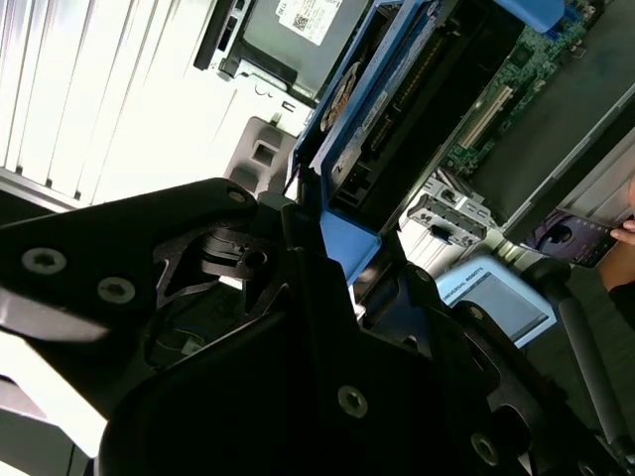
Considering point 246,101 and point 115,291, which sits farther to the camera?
point 246,101

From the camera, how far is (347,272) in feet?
0.45

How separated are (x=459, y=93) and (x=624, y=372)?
251.1 centimetres

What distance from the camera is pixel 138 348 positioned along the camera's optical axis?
0.07 m

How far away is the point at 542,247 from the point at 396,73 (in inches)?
23.08

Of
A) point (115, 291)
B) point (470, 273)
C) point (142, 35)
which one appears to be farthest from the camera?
point (470, 273)

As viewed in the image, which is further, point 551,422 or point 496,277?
point 496,277

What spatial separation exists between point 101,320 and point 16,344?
1.4 centimetres

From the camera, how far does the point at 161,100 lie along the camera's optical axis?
49.4 centimetres

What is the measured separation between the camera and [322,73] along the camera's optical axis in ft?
1.09

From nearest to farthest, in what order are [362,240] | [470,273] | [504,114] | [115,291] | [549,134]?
[115,291] < [362,240] < [549,134] < [504,114] < [470,273]

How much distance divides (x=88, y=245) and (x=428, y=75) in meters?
0.10

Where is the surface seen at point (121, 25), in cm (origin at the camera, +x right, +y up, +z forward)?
(-22.5, 24.4, 44.9)

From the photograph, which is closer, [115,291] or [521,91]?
[115,291]

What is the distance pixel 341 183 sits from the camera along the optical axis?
132 millimetres

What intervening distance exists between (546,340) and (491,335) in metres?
2.13

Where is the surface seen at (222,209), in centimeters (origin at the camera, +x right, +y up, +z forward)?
(-2.4, 0.7, 10.0)

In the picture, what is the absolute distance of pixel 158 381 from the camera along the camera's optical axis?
61 millimetres

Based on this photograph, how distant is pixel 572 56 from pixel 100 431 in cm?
56.6

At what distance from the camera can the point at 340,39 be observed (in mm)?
320

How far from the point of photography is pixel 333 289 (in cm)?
8.9

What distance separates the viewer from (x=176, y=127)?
513mm

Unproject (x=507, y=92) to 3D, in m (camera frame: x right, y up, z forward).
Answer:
(0.230, 0.173, 0.468)
